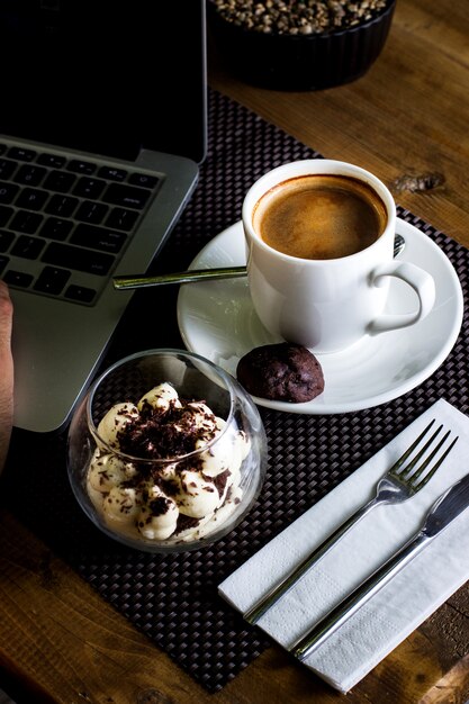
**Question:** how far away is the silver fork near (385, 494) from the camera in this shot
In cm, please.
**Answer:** 72 cm

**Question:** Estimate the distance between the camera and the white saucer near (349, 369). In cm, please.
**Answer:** 77 cm

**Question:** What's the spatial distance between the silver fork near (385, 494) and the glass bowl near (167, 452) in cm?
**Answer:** 12 cm

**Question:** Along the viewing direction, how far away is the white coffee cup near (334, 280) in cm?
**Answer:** 74 cm

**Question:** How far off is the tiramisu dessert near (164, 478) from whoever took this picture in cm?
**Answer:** 68 cm

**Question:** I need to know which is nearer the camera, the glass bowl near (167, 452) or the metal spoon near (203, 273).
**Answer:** the glass bowl

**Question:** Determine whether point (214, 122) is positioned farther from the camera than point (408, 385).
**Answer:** yes

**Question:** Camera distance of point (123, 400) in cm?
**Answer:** 71 cm

